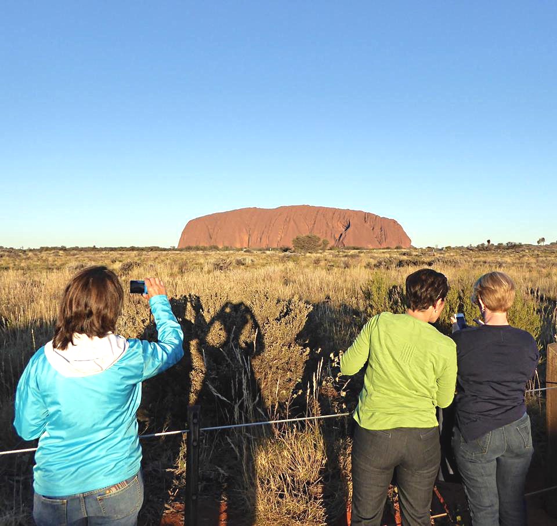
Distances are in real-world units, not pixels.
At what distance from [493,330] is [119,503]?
1.84 metres

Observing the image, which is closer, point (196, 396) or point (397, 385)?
point (397, 385)

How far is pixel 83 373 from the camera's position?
1.51 meters

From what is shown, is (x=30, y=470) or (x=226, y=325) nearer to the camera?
(x=30, y=470)

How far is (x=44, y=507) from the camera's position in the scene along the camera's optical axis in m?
1.57

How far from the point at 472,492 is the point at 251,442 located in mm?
1760

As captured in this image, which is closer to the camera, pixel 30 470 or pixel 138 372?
pixel 138 372

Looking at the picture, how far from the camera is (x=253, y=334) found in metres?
4.70

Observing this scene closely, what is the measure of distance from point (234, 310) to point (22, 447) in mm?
2437

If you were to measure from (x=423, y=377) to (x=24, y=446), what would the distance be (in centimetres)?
348

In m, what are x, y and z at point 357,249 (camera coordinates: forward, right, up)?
(63.59, 11.69, 1.93)

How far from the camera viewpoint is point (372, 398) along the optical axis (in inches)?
81.5

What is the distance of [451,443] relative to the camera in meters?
2.32

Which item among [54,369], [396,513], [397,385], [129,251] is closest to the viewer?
[54,369]

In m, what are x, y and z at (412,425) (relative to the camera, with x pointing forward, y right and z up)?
(2.00, 0.62, -0.76)

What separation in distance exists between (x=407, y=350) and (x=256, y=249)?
2662 inches

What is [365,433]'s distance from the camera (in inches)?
80.9

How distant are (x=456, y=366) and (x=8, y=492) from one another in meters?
3.20

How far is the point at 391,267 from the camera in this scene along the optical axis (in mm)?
17172

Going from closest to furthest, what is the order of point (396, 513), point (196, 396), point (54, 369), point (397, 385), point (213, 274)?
1. point (54, 369)
2. point (397, 385)
3. point (396, 513)
4. point (196, 396)
5. point (213, 274)

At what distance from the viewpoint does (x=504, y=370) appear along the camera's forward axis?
2.11 m

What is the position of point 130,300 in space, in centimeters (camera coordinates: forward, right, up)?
(726, -249, -64)

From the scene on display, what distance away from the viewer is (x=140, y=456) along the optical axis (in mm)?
1742
